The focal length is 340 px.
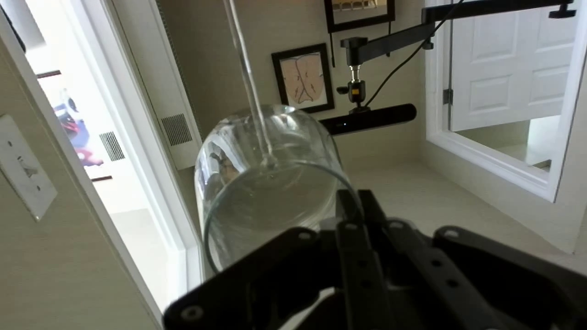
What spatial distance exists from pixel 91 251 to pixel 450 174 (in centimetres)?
177.1

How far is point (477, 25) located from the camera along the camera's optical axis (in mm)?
1551

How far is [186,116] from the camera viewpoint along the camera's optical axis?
1456 mm

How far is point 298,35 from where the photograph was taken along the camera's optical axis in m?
1.772

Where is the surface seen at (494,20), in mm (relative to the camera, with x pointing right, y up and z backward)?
(901, 668, -1529)

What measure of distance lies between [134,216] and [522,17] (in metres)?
2.185

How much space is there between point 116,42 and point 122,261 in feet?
3.047

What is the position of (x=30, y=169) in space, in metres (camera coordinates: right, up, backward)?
(-0.313, -0.003, -0.397)

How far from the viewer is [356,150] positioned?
2017mm

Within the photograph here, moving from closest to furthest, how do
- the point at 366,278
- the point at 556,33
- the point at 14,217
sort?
1. the point at 366,278
2. the point at 14,217
3. the point at 556,33

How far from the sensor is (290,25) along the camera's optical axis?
1745mm

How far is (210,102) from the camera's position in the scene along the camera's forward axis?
1.895 metres

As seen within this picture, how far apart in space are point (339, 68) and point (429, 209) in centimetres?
89.1

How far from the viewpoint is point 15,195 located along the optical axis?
36.6cm

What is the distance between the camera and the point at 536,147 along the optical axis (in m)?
1.787

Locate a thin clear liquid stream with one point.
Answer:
[250, 78]

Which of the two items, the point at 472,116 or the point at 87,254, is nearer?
the point at 87,254

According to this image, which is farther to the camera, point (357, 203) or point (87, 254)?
point (87, 254)
